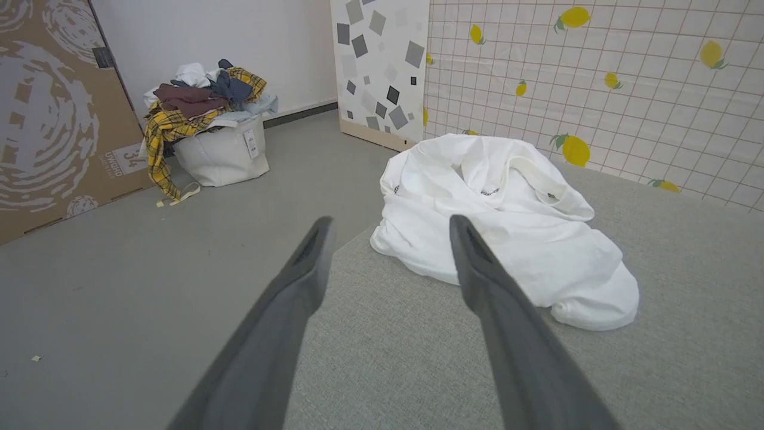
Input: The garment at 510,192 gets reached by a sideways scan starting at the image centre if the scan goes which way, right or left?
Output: right
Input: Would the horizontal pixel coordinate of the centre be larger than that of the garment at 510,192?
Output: no
